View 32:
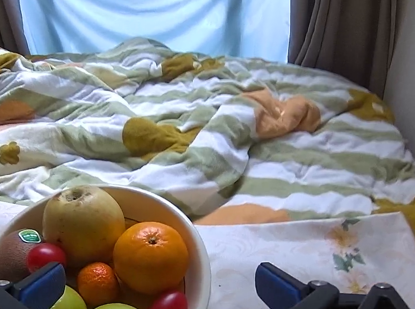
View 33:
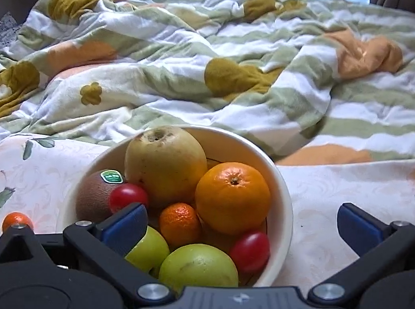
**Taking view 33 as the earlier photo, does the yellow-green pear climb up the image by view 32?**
No

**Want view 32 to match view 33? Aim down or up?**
Down

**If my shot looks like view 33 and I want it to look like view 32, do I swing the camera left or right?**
Right

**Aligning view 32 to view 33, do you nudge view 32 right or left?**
Right

